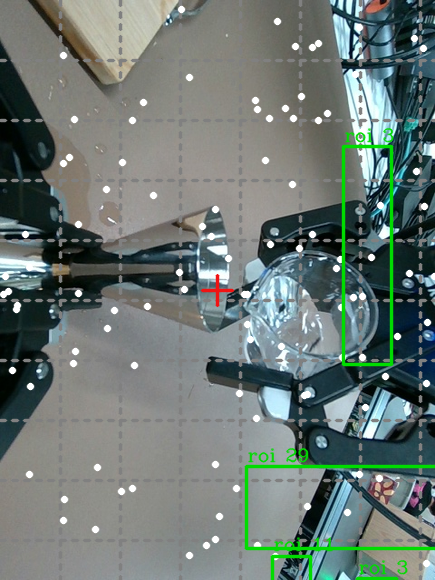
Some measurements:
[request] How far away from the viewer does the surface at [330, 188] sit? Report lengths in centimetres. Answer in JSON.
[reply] {"result_cm": 52.8}
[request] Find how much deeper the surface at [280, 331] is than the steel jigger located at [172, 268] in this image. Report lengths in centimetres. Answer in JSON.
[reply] {"result_cm": 6.2}
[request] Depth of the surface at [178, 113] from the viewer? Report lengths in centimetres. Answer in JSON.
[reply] {"result_cm": 27.9}
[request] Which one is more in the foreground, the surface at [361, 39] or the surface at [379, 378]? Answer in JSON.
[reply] {"result": "surface at [379, 378]"}
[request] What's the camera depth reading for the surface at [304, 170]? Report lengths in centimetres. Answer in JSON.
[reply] {"result_cm": 45.4}
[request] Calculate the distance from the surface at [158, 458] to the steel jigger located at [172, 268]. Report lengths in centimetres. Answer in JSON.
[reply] {"result_cm": 33.2}
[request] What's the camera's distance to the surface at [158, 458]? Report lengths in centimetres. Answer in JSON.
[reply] {"result_cm": 38.2}
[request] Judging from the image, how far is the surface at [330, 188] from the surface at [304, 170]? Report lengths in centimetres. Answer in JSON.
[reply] {"result_cm": 9.4}
